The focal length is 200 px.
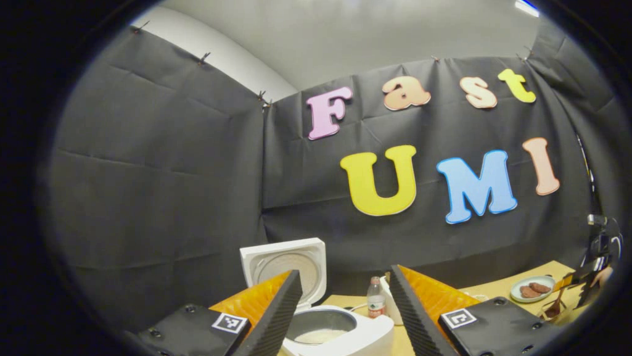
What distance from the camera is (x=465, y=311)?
0.167ft

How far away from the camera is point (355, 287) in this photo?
0.79 metres

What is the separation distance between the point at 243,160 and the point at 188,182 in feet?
1.32

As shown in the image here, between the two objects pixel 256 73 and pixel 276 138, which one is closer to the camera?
pixel 276 138

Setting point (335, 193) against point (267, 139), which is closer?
point (335, 193)

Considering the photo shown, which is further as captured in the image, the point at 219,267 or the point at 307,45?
the point at 307,45

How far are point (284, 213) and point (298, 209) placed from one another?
0.289 ft

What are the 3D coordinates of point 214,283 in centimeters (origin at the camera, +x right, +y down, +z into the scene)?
(-48.3, 52.9, 69.1)

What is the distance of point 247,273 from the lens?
0.43m

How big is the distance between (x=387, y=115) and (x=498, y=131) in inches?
23.16

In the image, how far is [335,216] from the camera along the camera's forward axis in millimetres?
902

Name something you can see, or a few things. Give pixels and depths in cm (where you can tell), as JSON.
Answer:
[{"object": "plate", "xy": [532, 289]}, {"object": "bottle", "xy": [375, 297], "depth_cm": 51.7}, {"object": "spoon", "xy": [555, 305]}, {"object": "rice cooker", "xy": [348, 348]}]

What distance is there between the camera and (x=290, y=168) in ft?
3.55

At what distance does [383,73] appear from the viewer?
97.3 cm

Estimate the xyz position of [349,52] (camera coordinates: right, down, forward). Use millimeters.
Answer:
(345, -1781, 1969)

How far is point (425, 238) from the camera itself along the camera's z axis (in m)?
0.71

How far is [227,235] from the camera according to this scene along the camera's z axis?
860mm

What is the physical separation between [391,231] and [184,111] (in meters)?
1.14
